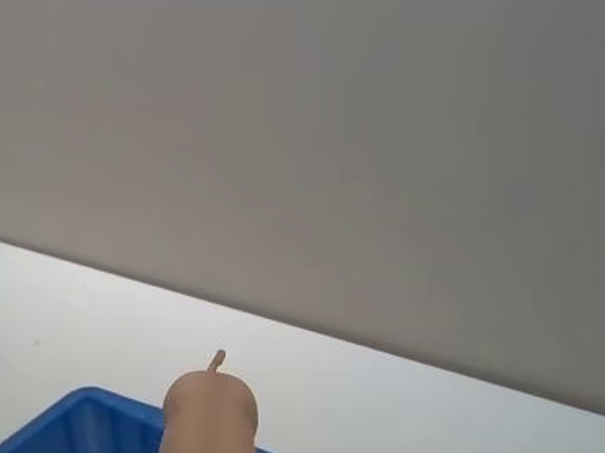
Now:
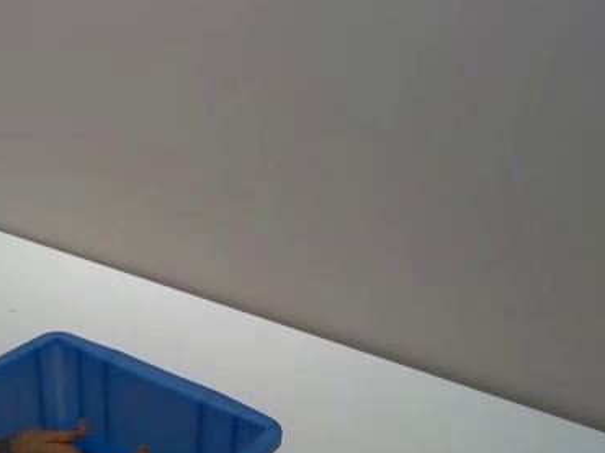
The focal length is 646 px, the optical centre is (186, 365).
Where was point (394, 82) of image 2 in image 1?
[454, 61]
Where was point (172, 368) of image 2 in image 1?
hidden
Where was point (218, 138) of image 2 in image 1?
[248, 136]
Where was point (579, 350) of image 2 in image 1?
out of view
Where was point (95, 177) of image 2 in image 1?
[114, 185]
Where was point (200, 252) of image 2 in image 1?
[235, 261]
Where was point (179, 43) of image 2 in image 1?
[196, 32]
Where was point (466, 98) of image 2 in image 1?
[544, 75]
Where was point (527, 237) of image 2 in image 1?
out of view
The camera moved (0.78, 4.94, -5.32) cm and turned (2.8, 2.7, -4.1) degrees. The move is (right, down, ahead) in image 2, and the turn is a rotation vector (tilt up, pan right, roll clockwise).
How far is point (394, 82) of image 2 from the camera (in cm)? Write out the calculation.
Match in image 1: (454, 61)
Lens distortion: small
Without the rotation = (454, 61) rotated by (-2.8, -2.7, 4.1) degrees = (433, 122)
Shift in y = 122 - 82 = 40 px
Pixels from centre = 122 - 365 = -243 px
Depth = (focal length * move down - pixels from centre * move ahead) / shift = (646 * 4.94 - (-243) * (-5.32)) / 40 = (3191.24 - 1292.76) / 40 = 1898.48 / 40 = 47.5 cm
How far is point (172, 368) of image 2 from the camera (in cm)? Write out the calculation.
Match in image 1: hidden, so can't triangulate
Depth ≈ 53.3 cm
